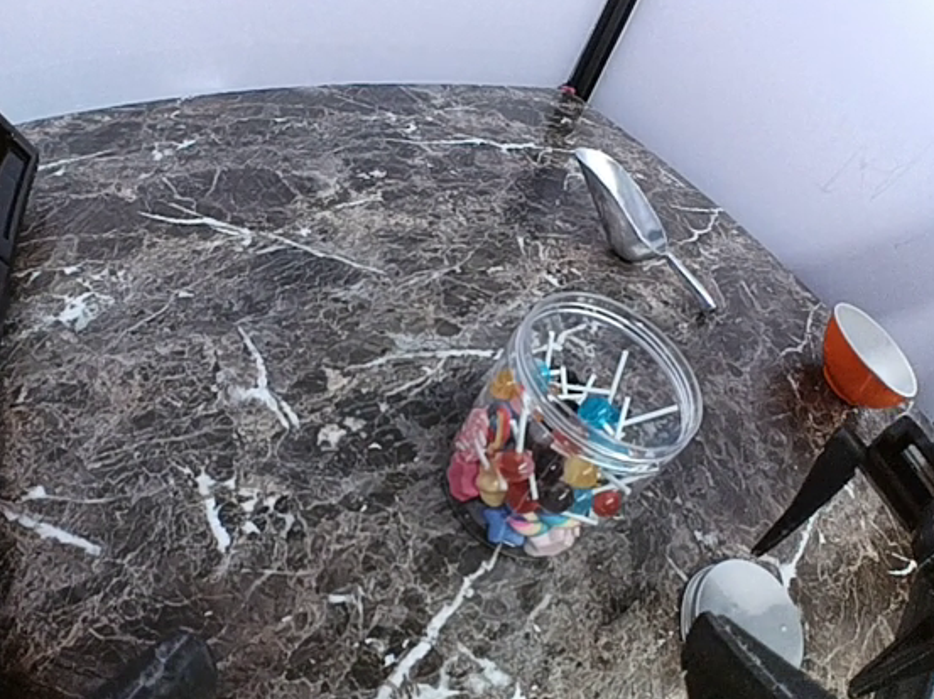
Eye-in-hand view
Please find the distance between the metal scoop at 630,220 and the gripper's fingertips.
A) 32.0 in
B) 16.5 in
B
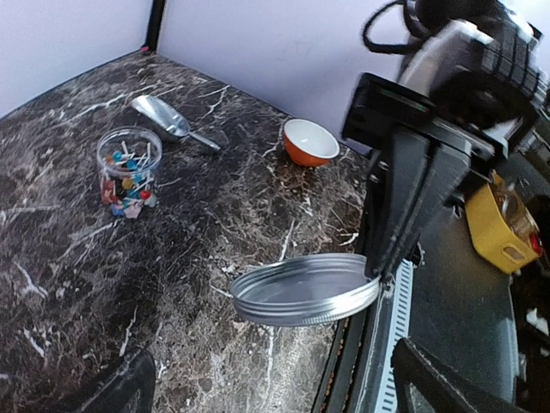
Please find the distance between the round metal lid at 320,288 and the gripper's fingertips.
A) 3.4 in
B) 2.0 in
A
